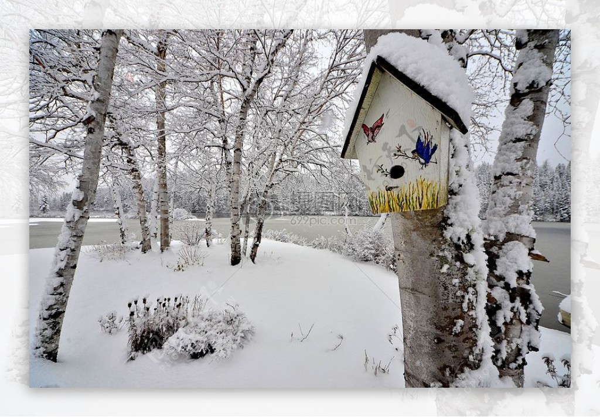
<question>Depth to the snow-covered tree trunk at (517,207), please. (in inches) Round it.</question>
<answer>Depth: 23 in.</answer>
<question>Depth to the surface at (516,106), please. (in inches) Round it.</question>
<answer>Depth: 24 in.</answer>
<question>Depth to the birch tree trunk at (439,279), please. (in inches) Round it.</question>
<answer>Depth: 20 in.</answer>
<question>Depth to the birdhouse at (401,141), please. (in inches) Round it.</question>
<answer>Depth: 22 in.</answer>
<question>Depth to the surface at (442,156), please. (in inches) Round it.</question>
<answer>Depth: 20 in.</answer>
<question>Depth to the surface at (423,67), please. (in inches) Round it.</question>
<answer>Depth: 20 in.</answer>
